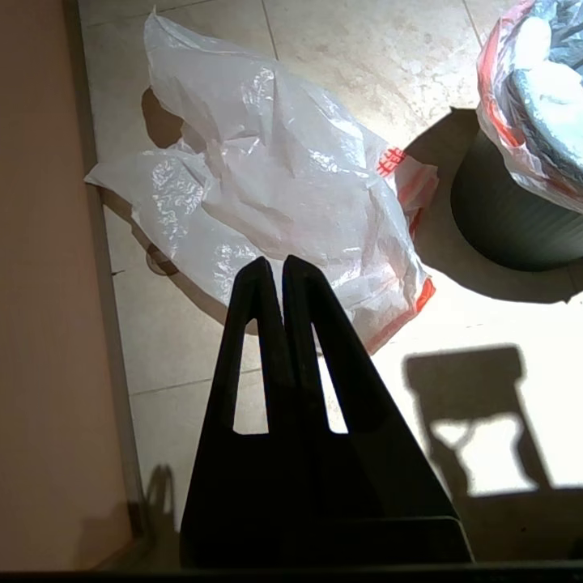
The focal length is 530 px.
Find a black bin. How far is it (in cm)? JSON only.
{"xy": [522, 226], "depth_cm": 57.6}
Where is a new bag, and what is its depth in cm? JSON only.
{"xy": [271, 177], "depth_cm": 59.2}
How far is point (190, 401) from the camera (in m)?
0.696
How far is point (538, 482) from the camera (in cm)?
64.0
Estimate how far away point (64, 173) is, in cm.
64.5
